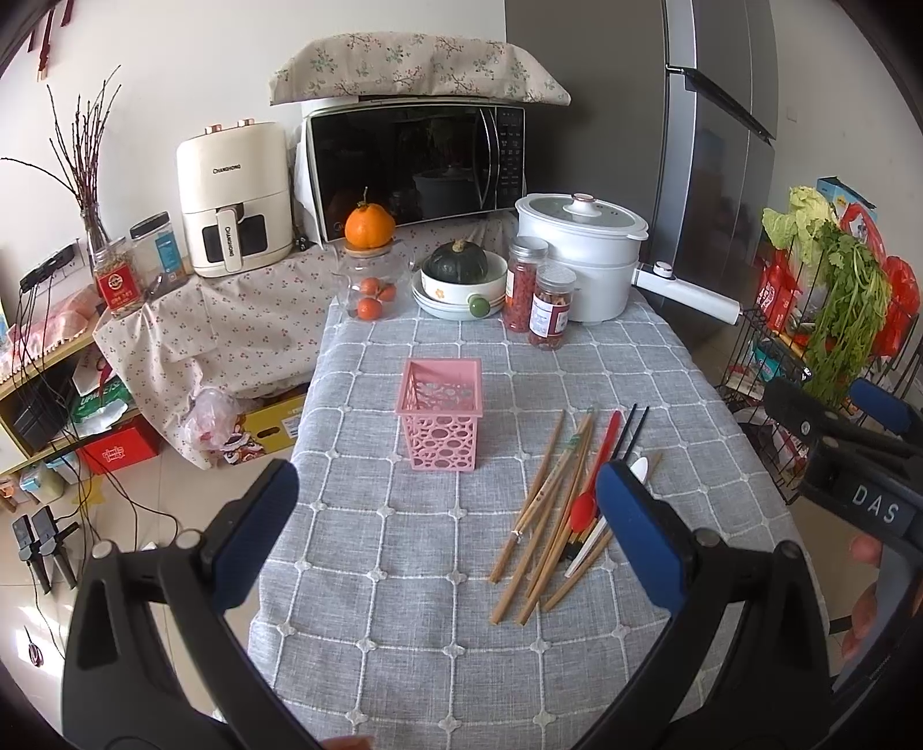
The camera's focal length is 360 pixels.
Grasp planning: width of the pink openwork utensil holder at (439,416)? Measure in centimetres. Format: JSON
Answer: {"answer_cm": 7.3}
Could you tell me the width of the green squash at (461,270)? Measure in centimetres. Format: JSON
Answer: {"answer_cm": 10.7}
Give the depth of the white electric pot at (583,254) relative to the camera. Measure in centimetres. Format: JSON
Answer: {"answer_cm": 48.5}
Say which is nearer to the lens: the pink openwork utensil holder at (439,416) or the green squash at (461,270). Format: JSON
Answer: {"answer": "pink openwork utensil holder"}
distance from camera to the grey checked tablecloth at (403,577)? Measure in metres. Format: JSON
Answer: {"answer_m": 0.273}
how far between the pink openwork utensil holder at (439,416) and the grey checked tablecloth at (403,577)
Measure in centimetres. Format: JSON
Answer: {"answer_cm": 15.1}
